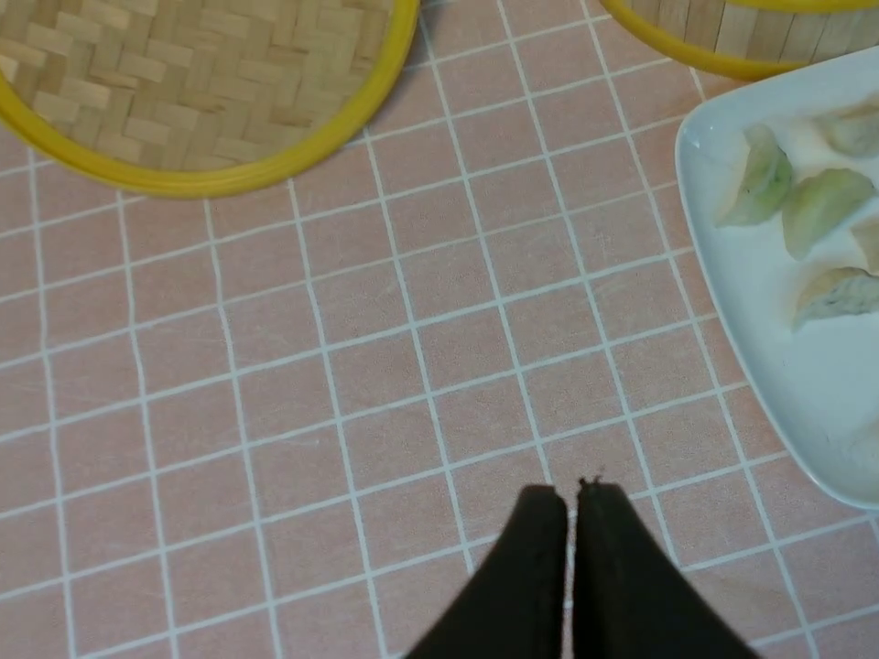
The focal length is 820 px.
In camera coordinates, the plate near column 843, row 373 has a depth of 40.9 cm.
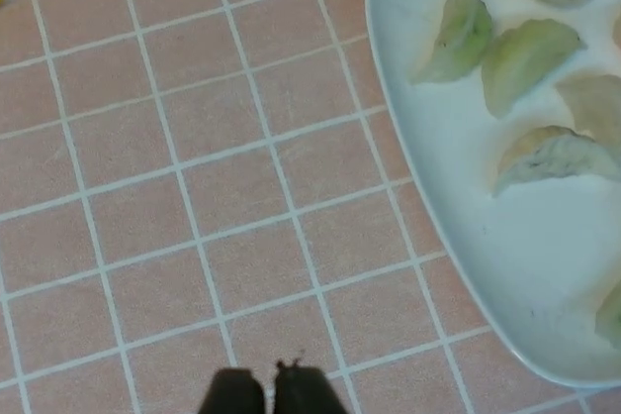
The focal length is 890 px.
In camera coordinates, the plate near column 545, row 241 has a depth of 41.0 cm.
